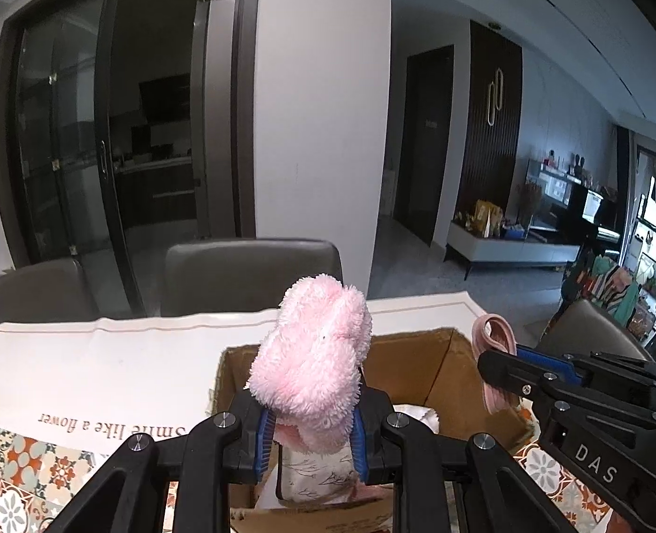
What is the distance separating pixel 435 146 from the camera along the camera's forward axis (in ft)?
8.34

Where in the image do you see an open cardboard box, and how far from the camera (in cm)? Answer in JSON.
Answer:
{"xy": [412, 364], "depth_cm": 27.8}

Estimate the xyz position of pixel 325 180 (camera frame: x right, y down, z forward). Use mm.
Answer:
(-9, -383, 1248)

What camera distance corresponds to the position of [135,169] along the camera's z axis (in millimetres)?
2530

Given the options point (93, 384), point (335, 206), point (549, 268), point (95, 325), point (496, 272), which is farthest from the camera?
point (549, 268)

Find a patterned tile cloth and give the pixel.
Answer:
(9, 481)

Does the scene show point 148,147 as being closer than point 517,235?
No

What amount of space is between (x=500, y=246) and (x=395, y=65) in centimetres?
239.6

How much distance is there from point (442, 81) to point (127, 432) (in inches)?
122.87

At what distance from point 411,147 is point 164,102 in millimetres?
2817

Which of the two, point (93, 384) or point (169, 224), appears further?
point (169, 224)

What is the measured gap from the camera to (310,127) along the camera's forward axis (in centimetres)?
112.1

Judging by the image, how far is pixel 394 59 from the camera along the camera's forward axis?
2750 mm

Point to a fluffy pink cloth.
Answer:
(314, 368)

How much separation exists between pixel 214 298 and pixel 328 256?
23.6 cm

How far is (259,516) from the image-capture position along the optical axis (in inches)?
4.27

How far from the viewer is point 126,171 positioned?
8.219 feet

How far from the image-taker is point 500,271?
2416mm

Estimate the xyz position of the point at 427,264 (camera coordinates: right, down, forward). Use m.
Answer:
(0.870, -0.031, 2.438)

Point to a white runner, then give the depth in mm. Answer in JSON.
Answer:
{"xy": [79, 364], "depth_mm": 336}

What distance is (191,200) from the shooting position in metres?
2.85
